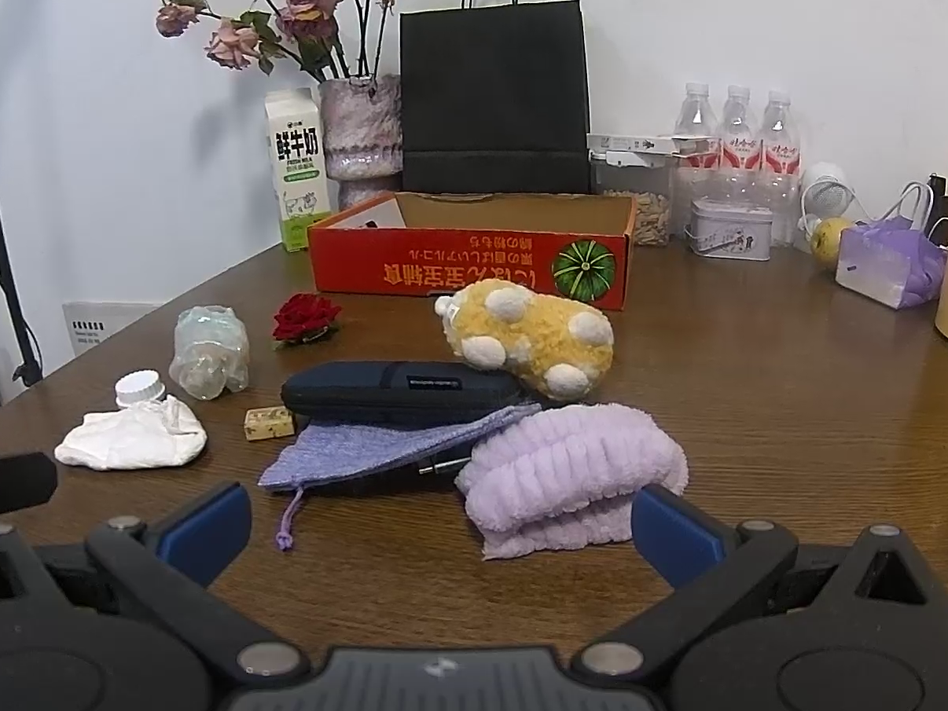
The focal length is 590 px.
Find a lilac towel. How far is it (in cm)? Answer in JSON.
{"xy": [572, 479], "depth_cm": 23.5}
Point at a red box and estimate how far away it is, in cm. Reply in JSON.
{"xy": [474, 263], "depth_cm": 55.3}
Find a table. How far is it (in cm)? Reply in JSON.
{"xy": [796, 412], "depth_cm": 34.1}
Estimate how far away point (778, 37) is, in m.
0.65
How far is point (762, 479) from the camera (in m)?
0.28
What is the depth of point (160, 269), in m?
1.12
